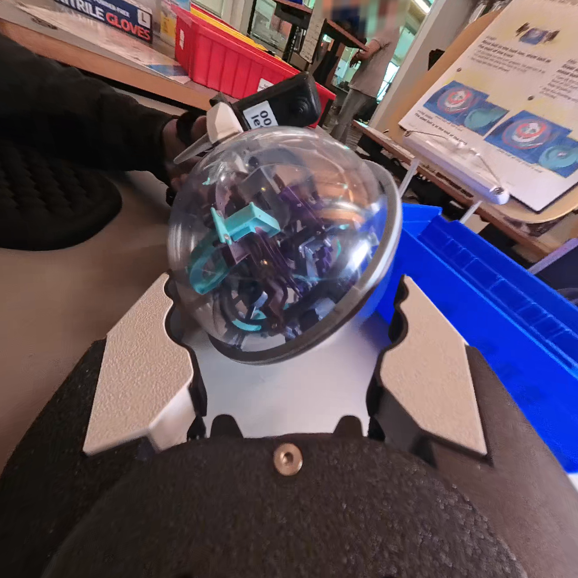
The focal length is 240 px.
<question>Please determine whether the instruction board at (500, 103) is closer to the camera than the surface at (166, 213). Yes or no?</question>
<answer>No.</answer>
<question>Which has the larger depth value, the surface at (244, 422) or the maze ball at (281, 243)?</question>
<answer>The surface at (244, 422).</answer>
<question>Which of the surface at (118, 25) and the surface at (136, 120) is at the greater distance from the camera?</question>
<answer>The surface at (118, 25).</answer>
